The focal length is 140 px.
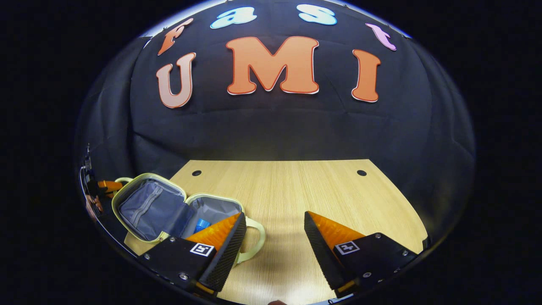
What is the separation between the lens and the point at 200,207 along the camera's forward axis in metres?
0.386

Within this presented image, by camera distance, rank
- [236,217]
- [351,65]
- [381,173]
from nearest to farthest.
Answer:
[236,217] < [351,65] < [381,173]

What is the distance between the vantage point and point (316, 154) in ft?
2.075

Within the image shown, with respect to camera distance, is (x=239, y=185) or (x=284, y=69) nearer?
(x=284, y=69)

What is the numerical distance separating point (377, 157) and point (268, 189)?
0.637 metres

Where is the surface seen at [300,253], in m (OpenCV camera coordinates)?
(0.070, 0.291, 0.263)

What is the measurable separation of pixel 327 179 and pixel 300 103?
0.369 meters

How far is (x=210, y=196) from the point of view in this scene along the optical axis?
0.385 metres

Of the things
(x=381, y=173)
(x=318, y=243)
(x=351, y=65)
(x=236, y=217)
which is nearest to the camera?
(x=318, y=243)

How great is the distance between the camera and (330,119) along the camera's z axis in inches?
20.04

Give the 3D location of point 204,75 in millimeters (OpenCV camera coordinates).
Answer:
(-281, -373, 404)

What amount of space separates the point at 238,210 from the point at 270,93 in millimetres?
472

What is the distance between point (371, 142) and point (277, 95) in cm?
52.8

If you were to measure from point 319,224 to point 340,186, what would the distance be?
449 millimetres

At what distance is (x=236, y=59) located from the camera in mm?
367

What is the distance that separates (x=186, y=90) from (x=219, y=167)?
46.0 cm

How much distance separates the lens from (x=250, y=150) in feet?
2.089

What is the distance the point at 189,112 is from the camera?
1.671 ft

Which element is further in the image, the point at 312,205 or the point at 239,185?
the point at 239,185

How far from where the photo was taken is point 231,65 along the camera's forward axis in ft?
1.256

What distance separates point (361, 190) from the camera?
0.453 m

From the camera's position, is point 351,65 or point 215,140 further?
point 215,140

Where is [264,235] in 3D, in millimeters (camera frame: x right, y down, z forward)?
(-23, 234, 299)
